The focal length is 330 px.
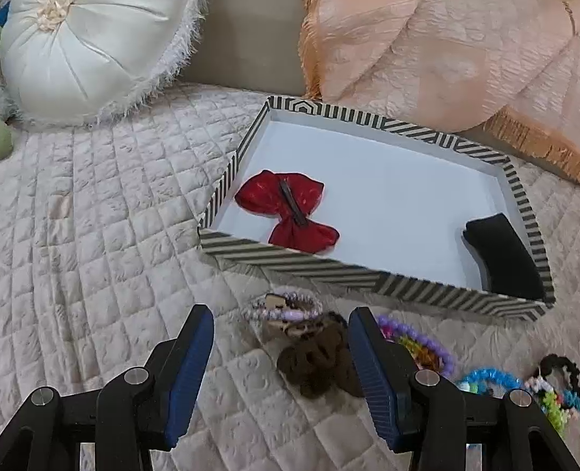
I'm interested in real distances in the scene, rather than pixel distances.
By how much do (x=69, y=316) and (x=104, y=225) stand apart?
0.10 metres

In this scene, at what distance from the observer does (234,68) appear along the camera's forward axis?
0.50m

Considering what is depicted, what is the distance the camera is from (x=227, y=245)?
0.26 meters

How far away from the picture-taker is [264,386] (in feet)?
0.69

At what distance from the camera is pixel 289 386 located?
0.21 metres

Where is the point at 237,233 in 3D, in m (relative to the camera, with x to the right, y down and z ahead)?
(-0.047, -0.002, 0.292)

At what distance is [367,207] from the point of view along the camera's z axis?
32.5 cm

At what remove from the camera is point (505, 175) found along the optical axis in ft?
1.20

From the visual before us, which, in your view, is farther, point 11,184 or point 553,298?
point 11,184

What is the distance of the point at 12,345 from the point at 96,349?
91mm

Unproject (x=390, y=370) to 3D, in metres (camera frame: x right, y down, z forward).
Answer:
(0.027, 0.036, 0.081)

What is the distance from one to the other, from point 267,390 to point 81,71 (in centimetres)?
43.3

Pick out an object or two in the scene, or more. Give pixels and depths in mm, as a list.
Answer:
- brown scrunchie (319,360): 186 mm
- round white cushion (96,23): 314 mm
- peach fringed throw (488,9): 316 mm
- striped-edged tray (370,280): 248 mm
- red bow clip (287,210): 292 mm

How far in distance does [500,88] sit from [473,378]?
37.2 cm

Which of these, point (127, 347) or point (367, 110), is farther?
point (367, 110)

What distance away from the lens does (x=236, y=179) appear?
321 mm

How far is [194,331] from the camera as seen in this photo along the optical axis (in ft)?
0.32

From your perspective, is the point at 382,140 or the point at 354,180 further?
the point at 382,140
